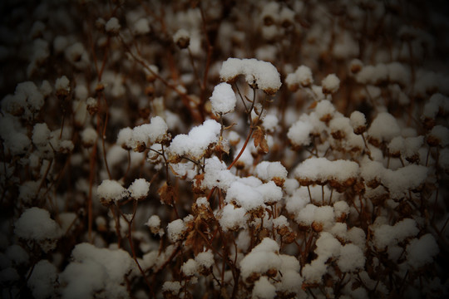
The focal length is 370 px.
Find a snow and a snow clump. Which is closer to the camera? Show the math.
Snow: pixel (326, 170), depth ~ 38.1 cm
Snow clump: pixel (252, 73), depth ~ 33.7 cm
Comparison: 33.7 < 38.1
Closer: snow clump
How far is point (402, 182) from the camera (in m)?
0.35
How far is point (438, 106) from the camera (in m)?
0.41
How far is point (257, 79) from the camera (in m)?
0.34
